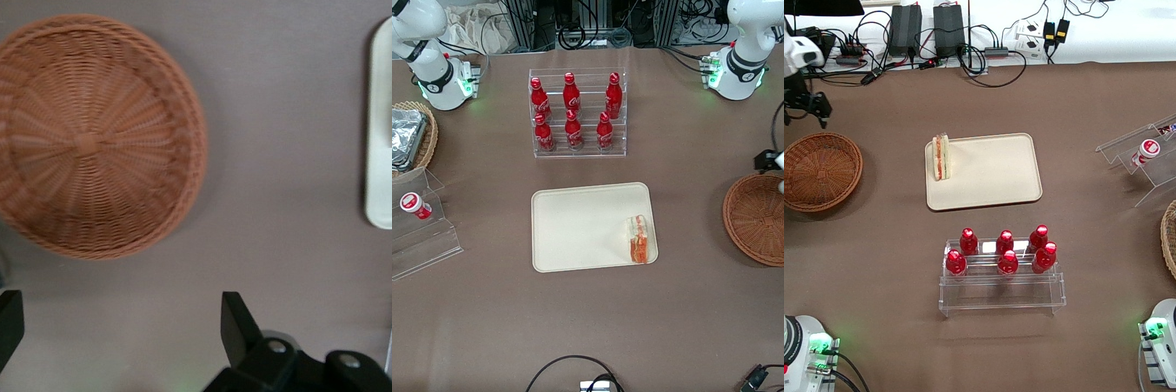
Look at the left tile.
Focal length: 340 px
Q1. up or down in the picture so the gripper points at the basket at (85, 135)
Options: down | up
A1. up

Q2. The basket at (85, 135) is how far from the camera?
Options: 43.6 centimetres | 21.5 centimetres
A2. 43.6 centimetres

Q3. If I wanted my jaws lined up with the basket at (85, 135), how far would I slide sideways?
Options: right: 7.0 centimetres | left: 7.0 centimetres
A3. left: 7.0 centimetres

